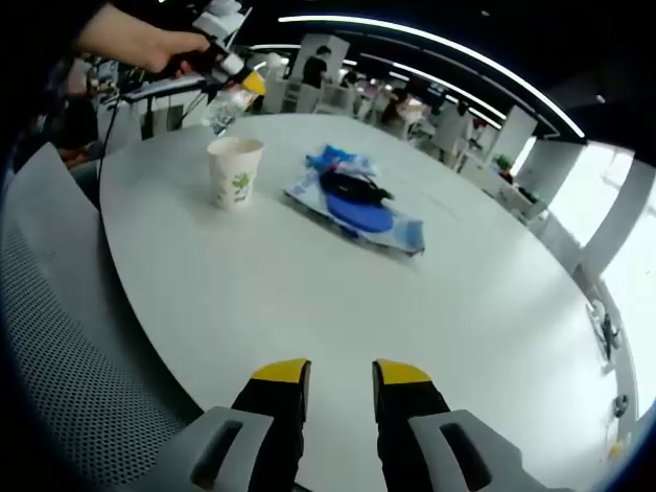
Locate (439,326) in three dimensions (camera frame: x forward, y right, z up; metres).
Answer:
(0.220, 0.128, -0.092)

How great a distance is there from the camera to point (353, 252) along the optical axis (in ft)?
0.895

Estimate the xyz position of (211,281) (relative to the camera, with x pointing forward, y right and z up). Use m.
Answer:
(0.188, -0.111, -0.033)

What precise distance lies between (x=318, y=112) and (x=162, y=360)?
308.9 cm

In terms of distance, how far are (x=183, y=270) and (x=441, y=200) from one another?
57.5 centimetres

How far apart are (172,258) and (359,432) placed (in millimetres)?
238

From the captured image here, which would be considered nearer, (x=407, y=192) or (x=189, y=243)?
(x=189, y=243)

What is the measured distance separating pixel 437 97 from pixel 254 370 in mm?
3501

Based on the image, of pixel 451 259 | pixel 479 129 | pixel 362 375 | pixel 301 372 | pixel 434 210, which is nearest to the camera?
pixel 301 372

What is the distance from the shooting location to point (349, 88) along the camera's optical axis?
227.0cm

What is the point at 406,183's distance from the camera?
1.718 ft

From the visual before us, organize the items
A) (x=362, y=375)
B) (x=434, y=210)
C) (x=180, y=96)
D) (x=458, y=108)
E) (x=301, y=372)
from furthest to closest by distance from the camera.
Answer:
(x=458, y=108) → (x=180, y=96) → (x=434, y=210) → (x=362, y=375) → (x=301, y=372)

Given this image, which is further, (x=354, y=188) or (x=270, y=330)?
(x=354, y=188)

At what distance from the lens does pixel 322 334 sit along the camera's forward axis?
0.182 metres

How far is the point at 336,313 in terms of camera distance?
202 mm

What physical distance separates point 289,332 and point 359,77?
3.777 m

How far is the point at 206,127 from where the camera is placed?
496mm

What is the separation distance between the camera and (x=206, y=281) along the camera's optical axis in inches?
7.34

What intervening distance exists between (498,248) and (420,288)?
0.372m

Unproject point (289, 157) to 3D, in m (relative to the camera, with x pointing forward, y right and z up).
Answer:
(0.442, -0.082, 0.190)

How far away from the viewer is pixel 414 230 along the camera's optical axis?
31.9 centimetres

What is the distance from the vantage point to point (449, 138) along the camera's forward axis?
2.161 m
